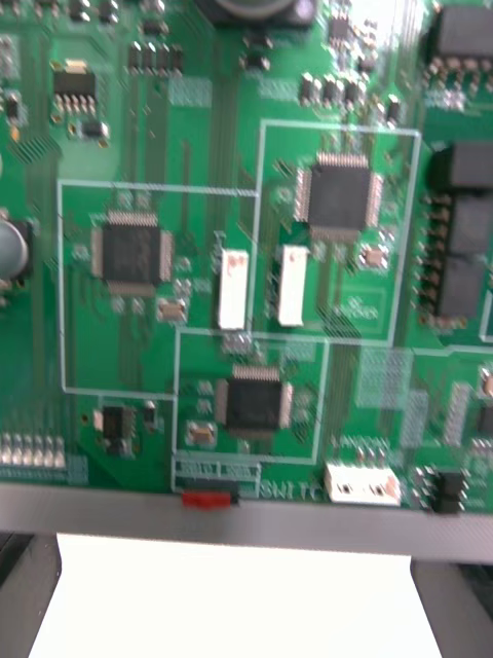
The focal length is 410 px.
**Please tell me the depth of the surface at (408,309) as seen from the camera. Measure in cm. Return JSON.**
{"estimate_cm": 6.8}

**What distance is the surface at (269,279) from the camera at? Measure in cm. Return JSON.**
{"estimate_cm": 6.7}

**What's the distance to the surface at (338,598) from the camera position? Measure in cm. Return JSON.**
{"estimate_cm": 25.3}

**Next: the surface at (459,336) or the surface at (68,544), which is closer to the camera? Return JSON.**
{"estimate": "surface at (459,336)"}

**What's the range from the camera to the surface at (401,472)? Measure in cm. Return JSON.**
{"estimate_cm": 7.5}

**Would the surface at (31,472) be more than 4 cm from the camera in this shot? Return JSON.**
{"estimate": true}

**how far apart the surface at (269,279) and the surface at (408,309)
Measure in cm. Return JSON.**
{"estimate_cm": 2.4}

